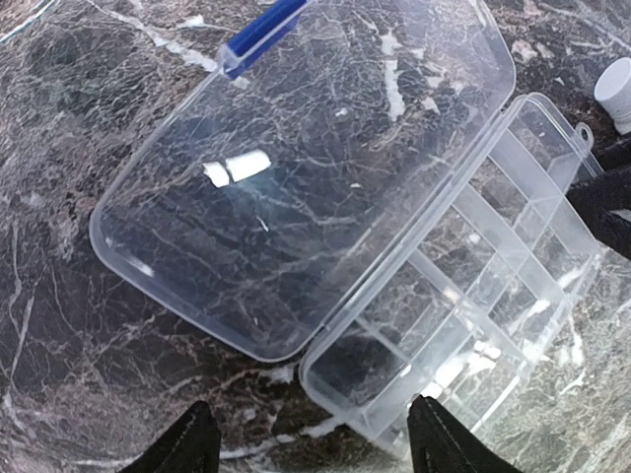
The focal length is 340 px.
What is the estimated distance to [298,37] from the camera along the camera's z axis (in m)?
0.114

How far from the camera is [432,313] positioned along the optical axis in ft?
0.357

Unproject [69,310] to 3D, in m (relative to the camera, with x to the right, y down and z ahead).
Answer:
(-0.092, 0.028, 0.107)

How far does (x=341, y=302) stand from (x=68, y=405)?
121 mm

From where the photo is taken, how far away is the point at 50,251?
0.354 feet

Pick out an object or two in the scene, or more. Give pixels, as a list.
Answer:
- blue latch (261, 30)

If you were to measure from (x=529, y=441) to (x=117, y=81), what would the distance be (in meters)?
0.230

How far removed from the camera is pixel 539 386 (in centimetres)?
10.8

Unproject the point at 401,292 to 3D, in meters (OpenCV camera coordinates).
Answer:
(0.031, 0.018, 0.109)

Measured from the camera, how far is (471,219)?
111 millimetres

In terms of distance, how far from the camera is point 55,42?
11.3 cm

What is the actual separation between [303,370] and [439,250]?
61 millimetres

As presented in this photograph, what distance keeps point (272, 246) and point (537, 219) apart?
0.101 meters

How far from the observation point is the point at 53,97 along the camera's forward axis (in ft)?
0.365

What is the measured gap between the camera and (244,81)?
0.369 feet
